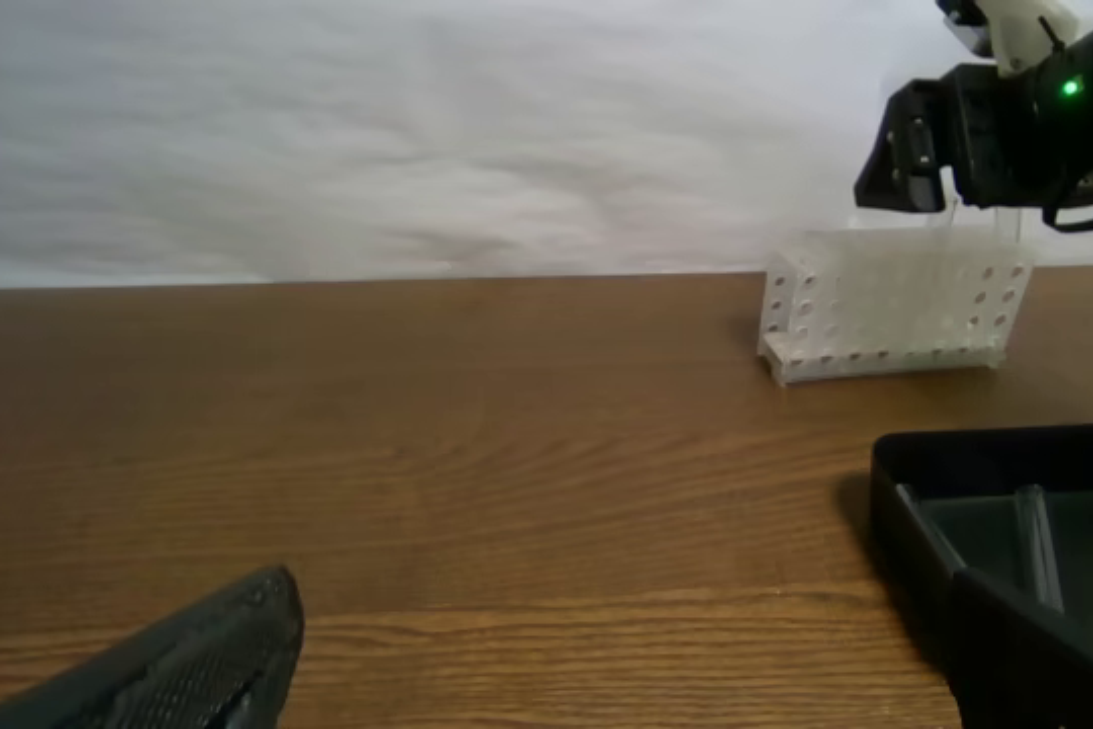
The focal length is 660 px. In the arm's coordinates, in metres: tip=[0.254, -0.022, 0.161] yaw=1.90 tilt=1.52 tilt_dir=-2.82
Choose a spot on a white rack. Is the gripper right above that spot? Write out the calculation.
White rack: pixel (895, 306)
Spot straight below the gripper: below the picture
Gap right in the picture ≈ 0.176 m
Gap up in the picture ≈ 0.366 m
Picture right, in the arm's axes = (cos(yaw), sin(yaw)) = (cos(1.90), sin(1.90)) = (-0.323, 0.946)
Picture up, in the arm's axes = (-sin(yaw), cos(yaw)) = (-0.946, -0.323)
Move = gap right × picture right + gap up × picture up = 0.176 × (-0.323, 0.946) + 0.366 × (-0.946, -0.323) = (-0.403, 0.048) m
Target = tip + move = (0.254, -0.022) + (-0.403, 0.048) = (-0.149, 0.026) m
Distance to move = √((-0.403)² + 0.048²) = 0.406 m
Lined up (within 0.02 m)? 0.406 ≥ 0.02, so no
